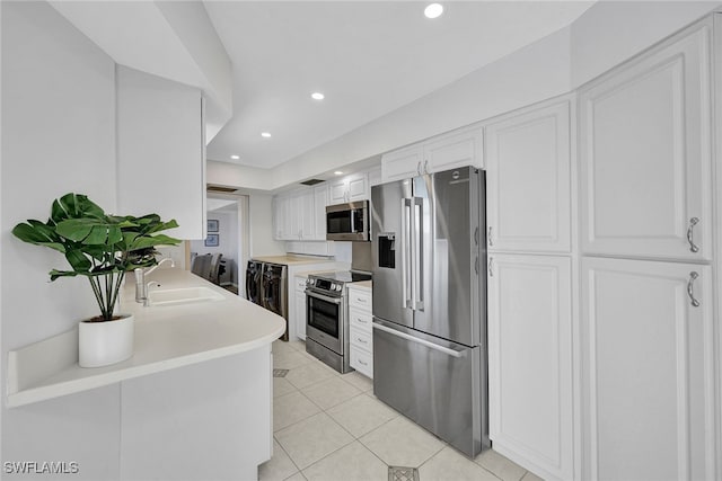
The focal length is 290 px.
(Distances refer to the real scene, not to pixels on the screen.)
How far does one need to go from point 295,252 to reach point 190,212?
3563 millimetres

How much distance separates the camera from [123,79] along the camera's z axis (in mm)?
1295

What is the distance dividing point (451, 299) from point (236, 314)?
1.26 meters

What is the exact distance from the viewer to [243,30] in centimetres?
150

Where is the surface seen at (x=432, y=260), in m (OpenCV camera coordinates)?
(0.48, 0.13, 1.93)

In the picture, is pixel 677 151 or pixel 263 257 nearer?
pixel 677 151

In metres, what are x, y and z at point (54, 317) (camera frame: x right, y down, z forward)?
(-0.93, 0.23, 0.88)

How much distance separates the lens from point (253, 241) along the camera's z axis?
4.82m

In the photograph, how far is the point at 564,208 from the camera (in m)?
1.48

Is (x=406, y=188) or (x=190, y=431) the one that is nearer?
(x=190, y=431)

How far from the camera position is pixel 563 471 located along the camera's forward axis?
1.51 meters

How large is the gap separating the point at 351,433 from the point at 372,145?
2.27m

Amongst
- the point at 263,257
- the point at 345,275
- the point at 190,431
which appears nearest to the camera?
the point at 190,431

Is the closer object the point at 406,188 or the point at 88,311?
the point at 88,311

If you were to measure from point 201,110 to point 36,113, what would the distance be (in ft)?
2.43

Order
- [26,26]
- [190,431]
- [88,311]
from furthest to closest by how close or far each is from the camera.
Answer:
[190,431] > [88,311] > [26,26]

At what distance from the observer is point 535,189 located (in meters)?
1.59

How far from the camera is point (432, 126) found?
6.82 feet

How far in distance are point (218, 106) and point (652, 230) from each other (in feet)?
7.00

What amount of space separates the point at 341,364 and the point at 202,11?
284cm

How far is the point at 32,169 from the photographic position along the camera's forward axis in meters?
0.82

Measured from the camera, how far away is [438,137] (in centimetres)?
209

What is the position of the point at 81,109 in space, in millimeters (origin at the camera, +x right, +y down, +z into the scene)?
(-949, -445, 990)
